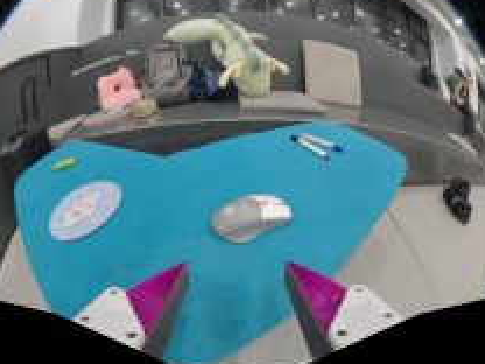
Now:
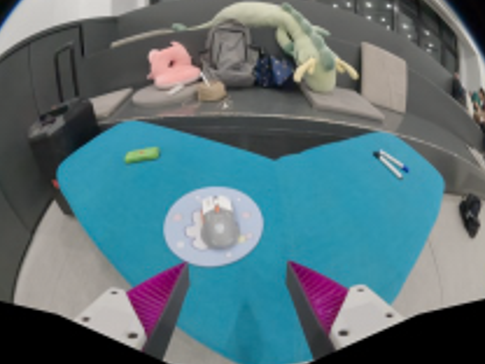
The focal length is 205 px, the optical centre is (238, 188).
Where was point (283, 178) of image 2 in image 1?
[161, 169]
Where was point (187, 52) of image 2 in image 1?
[131, 75]
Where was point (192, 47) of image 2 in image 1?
[135, 70]
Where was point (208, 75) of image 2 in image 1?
[145, 95]
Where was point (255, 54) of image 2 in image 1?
[189, 69]
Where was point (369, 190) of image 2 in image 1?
[266, 171]
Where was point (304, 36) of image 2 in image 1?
[234, 42]
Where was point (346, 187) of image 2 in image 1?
[231, 171]
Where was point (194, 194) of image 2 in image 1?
[82, 189]
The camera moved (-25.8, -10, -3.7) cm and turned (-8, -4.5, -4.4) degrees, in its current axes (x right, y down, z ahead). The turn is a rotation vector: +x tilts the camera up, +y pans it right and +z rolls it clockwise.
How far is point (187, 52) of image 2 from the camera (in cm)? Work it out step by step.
Same point in image 1: (131, 75)
Lens distortion: too large to triangulate
Depth: about 109.1 cm
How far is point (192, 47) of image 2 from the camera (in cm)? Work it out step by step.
Same point in image 1: (135, 70)
Lens distortion: too large to triangulate
Depth: about 107.4 cm
